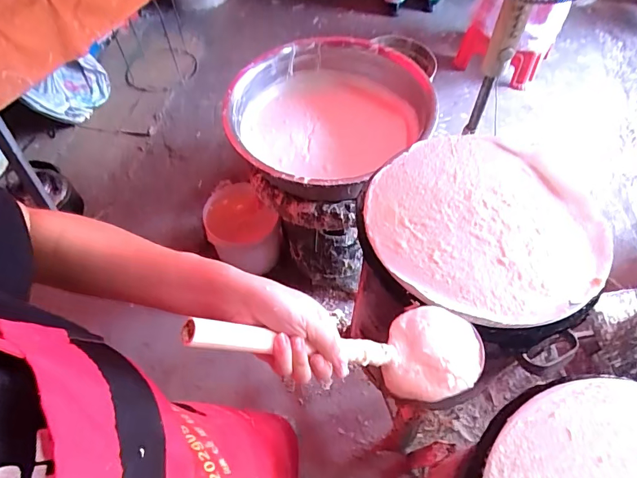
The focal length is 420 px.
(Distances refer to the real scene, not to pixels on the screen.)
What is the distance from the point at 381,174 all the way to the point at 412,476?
3.076 ft

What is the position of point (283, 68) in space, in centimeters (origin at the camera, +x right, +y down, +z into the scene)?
(-10.5, -51.0, 125.7)

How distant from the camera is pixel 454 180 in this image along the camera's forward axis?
749 mm

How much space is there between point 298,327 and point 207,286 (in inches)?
3.20

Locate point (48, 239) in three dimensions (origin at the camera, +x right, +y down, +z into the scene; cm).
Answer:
(-22.3, 0.1, 34.6)

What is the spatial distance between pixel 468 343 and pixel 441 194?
334mm

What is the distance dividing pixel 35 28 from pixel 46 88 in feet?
2.303

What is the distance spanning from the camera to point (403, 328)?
46.8 centimetres

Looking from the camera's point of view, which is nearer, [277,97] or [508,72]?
[277,97]

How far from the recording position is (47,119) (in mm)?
1954

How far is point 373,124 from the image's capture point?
4.248 feet

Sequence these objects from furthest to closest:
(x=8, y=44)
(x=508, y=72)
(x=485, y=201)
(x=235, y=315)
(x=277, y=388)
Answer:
(x=508, y=72), (x=277, y=388), (x=8, y=44), (x=485, y=201), (x=235, y=315)

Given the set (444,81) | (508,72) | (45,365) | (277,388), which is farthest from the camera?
(444,81)

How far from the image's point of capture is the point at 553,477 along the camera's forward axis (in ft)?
1.583

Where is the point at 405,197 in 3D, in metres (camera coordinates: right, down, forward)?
(0.148, -0.071, 0.718)

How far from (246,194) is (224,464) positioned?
1.135 metres

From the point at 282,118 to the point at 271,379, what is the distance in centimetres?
88.4

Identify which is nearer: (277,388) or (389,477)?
(389,477)

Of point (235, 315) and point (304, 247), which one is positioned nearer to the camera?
point (235, 315)

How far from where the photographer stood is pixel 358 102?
127.4 centimetres

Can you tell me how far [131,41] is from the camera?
228.4cm

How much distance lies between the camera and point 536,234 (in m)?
0.689

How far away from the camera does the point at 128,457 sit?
25.8 cm
